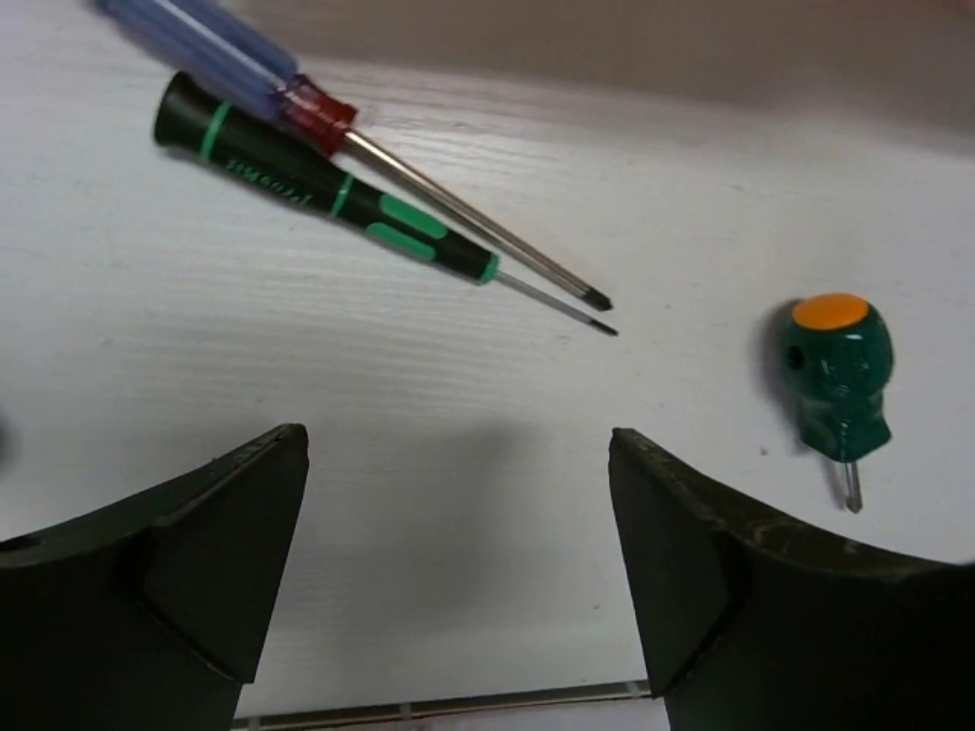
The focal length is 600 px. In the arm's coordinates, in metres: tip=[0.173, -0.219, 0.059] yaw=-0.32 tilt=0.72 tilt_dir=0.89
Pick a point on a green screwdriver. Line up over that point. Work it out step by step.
Green screwdriver: pixel (198, 122)
Going straight down, the gripper lands at: (418, 392)
Error right in the picture: about -0.056 m
Error up in the picture: about 0.077 m
Picture right, in the arm's axes = (cos(yaw), sin(yaw)) = (cos(-0.32), sin(-0.32)) = (0.949, -0.315)
Picture up, in the arm's axes = (-sin(yaw), cos(yaw)) = (0.315, 0.949)
Move = error right * picture right + error up * picture up = -0.056 * (0.949, -0.315) + 0.077 * (0.315, 0.949) = (-0.029, 0.091) m
New position = tip + move = (0.173, -0.219) + (-0.029, 0.091) = (0.144, -0.128) m
Distance to move = sqrt((-0.029)^2 + 0.091^2) = 0.096 m
Lined up to begin with (within 0.02 m)? 0.096 >= 0.02, so no
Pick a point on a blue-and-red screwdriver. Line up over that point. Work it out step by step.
Blue-and-red screwdriver: pixel (218, 49)
Going straight down, the gripper lands at: (418, 392)
Error right in the picture: about -0.050 m
Error up in the picture: about 0.095 m
Picture right, in the arm's axes = (cos(yaw), sin(yaw)) = (cos(-0.32), sin(-0.32)) = (0.949, -0.315)
Picture up, in the arm's axes = (-sin(yaw), cos(yaw)) = (0.315, 0.949)
Move = error right * picture right + error up * picture up = -0.050 * (0.949, -0.315) + 0.095 * (0.315, 0.949) = (-0.018, 0.106) m
New position = tip + move = (0.173, -0.219) + (-0.018, 0.106) = (0.155, -0.113) m
Distance to move = sqrt((-0.018)^2 + 0.106^2) = 0.108 m
Lined up to begin with (within 0.02 m)? 0.108 >= 0.02, so no
